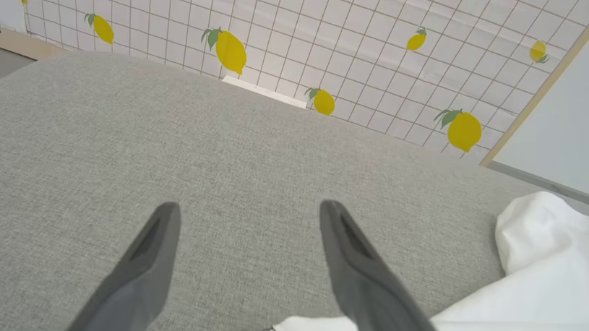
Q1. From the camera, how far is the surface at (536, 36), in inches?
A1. 31.2

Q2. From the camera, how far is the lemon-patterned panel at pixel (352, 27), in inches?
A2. 32.0

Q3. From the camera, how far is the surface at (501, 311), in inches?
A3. 8.4

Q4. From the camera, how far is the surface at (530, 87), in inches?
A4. 33.4

